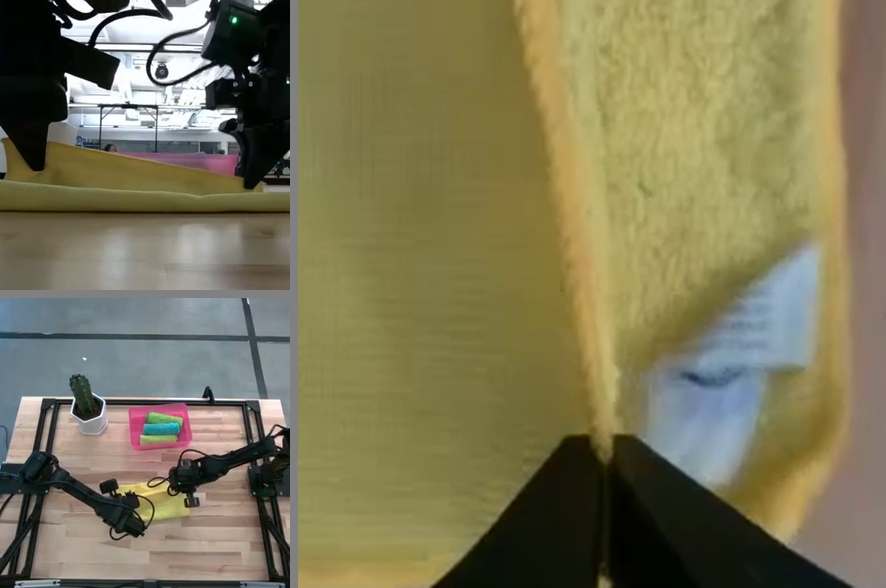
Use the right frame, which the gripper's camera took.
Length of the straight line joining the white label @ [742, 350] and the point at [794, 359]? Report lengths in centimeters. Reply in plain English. Straight line: 0.9 cm.
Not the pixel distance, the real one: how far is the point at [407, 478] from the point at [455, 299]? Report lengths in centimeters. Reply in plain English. 2.9 cm
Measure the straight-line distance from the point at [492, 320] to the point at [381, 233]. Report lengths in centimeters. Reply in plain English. I'd say 2.2 cm.
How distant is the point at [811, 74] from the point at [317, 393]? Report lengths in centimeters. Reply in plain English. Somewhere around 9.3 cm.
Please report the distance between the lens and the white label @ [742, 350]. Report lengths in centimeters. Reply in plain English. Maybe 12.1 cm.
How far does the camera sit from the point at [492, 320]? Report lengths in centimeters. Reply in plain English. It's roughly 11.6 cm from the lens.
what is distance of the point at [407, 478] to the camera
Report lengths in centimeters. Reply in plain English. Maybe 11.4 cm.
